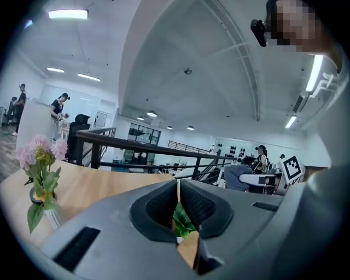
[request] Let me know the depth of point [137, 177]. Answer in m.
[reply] 0.604 m
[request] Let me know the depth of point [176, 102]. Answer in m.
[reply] 4.649 m
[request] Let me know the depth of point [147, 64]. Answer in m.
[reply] 2.190 m
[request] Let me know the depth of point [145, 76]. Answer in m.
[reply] 2.818 m
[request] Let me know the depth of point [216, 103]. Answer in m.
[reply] 3.790 m
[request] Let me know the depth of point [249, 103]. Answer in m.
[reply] 2.812 m
